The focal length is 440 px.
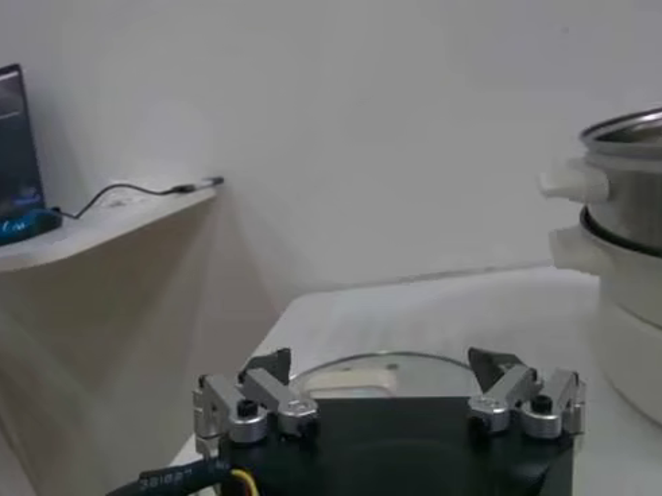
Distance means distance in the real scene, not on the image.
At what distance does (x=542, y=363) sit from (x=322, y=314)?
12.79 inches

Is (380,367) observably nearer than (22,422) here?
Yes

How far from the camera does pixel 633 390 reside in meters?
0.33

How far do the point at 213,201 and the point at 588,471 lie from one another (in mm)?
642

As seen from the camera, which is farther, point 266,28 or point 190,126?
point 190,126

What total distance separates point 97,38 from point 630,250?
79.8cm

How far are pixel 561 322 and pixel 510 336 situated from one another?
0.06m

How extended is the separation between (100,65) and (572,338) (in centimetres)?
79.7

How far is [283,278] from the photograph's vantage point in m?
0.77

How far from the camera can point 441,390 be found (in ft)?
1.38

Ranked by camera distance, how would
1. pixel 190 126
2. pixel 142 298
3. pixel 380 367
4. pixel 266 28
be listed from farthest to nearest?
pixel 142 298
pixel 190 126
pixel 266 28
pixel 380 367

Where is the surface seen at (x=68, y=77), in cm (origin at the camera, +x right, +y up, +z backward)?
(-43.6, 28.3, -76.0)

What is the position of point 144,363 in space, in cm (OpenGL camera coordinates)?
(-36.9, -22.9, -89.9)

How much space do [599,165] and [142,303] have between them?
794 mm

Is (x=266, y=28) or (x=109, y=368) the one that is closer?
(x=266, y=28)

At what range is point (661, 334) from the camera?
293 mm

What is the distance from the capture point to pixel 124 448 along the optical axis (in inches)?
38.76

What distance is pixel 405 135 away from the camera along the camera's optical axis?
0.65m

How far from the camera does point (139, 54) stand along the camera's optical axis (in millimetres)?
718

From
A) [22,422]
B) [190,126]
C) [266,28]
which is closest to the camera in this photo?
[266,28]

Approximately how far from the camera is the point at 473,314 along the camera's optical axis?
0.56 meters

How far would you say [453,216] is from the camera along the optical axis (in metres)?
0.67

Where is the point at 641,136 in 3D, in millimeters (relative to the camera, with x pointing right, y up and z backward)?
(303, 109, -412)
